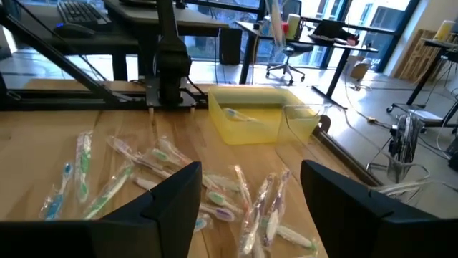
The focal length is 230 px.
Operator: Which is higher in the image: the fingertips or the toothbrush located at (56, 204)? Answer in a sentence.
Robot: The fingertips are higher in the image.
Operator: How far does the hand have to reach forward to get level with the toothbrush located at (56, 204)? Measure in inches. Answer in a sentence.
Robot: Projected onto the approach axis, the distance from the fingertips to the toothbrush located at (56, 204) comes to 6.6 inches.
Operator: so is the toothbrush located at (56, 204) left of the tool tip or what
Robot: yes
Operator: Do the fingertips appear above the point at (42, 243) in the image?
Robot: Yes.
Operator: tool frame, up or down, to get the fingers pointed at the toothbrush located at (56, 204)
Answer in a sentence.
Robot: For pointing at the toothbrush located at (56, 204), the required vertical shift in the tool frame is down.
